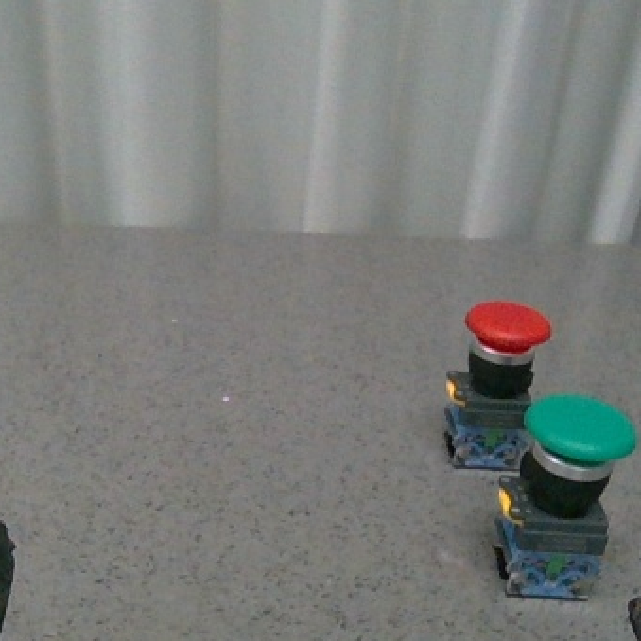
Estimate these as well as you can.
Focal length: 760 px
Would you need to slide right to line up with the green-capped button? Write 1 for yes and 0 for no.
1

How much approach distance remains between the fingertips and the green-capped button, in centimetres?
14.5

